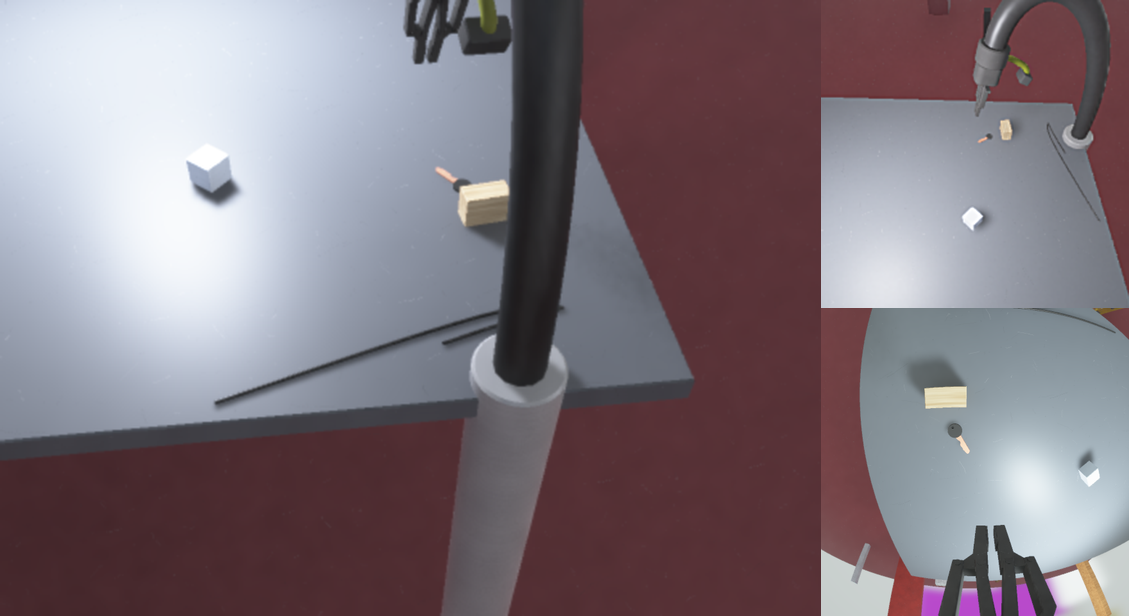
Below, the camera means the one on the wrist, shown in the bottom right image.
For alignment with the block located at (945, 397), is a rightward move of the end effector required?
No.
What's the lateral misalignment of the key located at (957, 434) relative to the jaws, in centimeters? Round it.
The TCP must translate sideways to align with the key located at (957, 434), by 4 centimeters left.
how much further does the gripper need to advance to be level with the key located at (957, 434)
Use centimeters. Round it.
The forward offset of the key located at (957, 434) from the gripper's fingertips along the gripper's axis is 13 centimeters.
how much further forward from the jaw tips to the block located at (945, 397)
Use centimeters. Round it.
Along the gripper's pointing direction, the block located at (945, 397) lies ahead of the fingertips by 8 centimeters.
